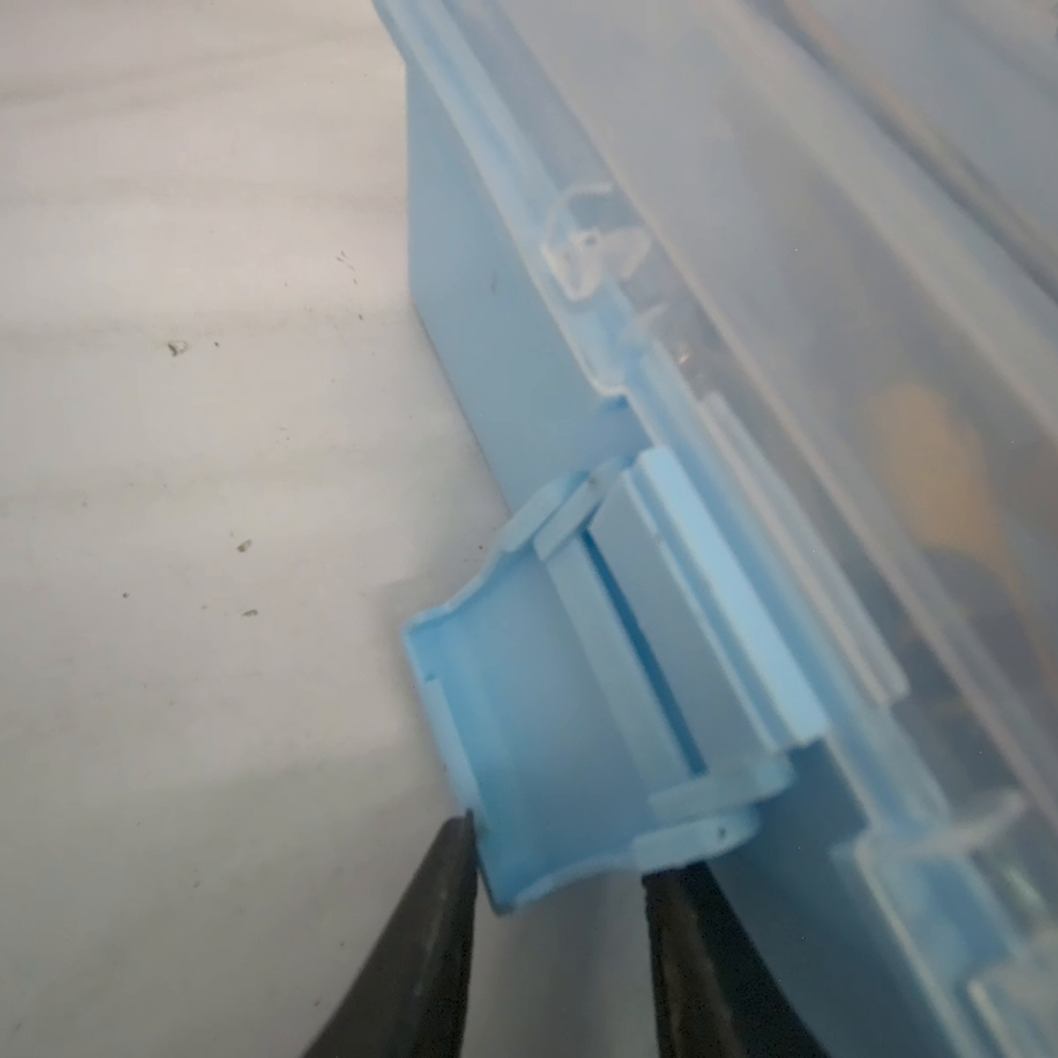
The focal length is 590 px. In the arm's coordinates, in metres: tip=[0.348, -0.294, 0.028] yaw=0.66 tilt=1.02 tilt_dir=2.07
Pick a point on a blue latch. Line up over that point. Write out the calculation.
Blue latch: pixel (680, 703)
Where the gripper would land: (558, 857)
Gap right in the picture ≈ 0.003 m
Gap up in the picture ≈ 0.012 m
Picture right, in the arm's axes = (cos(yaw), sin(yaw)) = (cos(0.66), sin(0.66)) = (0.790, 0.613)
Picture up, in the arm's axes = (-sin(yaw), cos(yaw)) = (-0.613, 0.790)
Move = gap right × picture right + gap up × picture up = 0.003 × (0.790, 0.613) + 0.012 × (-0.613, 0.790) = (-0.005, 0.011) m
Goal = tip + move = (0.348, -0.294) + (-0.005, 0.011) = (0.343, -0.283) m
Distance to move = √((-0.005)² + 0.011²) = 0.012 m
Lined up already (within 0.02 m)? 0.012 < 0.02, so yes
